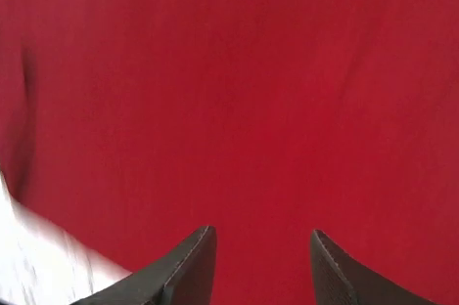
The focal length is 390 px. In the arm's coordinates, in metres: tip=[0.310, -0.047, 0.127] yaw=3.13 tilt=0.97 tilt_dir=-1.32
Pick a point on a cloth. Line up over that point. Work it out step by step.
Cloth: at (376, 99)
Going straight down, the gripper lands at: (321, 225)
Gap right in the image ~ 0.036 m
Gap up in the image ~ 0.079 m
Image right, in the arm's axes = (cos(yaw), sin(yaw)) = (cos(3.13), sin(3.13)) = (-1.000, 0.012)
Image up, in the arm's axes = (-sin(yaw), cos(yaw)) = (-0.012, -1.000)
Move = gap right * image right + gap up * image up = 0.036 * (-1.000, 0.012) + 0.079 * (-0.012, -1.000) = (-0.037, -0.079) m
New position = tip + move = (0.310, -0.047) + (-0.037, -0.079) = (0.273, -0.126) m
Length of the move = sqrt((-0.037)**2 + (-0.079)**2) = 0.087 m
Lined up before moving (within 0.02 m)? 0.087 >= 0.02, so no
